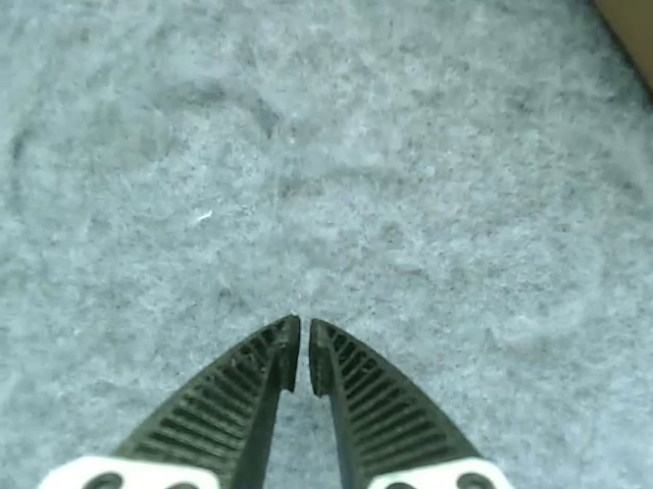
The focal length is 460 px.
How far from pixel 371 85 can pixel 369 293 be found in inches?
2.63

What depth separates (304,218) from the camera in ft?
0.47

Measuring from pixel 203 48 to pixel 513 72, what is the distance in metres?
0.10

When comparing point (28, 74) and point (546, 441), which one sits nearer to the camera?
point (546, 441)

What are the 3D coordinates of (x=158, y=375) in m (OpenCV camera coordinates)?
(-0.054, 0.039, 0.139)

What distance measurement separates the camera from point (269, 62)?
0.495 feet

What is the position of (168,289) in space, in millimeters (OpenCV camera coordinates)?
(-52, 14, 142)

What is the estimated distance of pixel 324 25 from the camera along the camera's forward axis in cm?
15.2

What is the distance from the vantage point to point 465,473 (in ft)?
0.25

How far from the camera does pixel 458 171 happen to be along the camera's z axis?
0.464 ft

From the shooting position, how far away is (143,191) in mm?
148

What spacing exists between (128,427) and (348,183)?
0.10 metres

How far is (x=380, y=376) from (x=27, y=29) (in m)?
0.17

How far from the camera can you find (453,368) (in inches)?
5.22

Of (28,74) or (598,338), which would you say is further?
(28,74)

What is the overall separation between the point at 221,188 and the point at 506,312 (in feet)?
0.31

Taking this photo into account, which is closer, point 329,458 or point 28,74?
point 329,458

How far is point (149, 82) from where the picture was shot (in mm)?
153

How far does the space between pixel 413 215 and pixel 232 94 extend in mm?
71

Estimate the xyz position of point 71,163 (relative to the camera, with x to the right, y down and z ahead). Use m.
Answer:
(-0.087, -0.027, 0.151)

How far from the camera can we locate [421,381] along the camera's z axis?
13.3cm
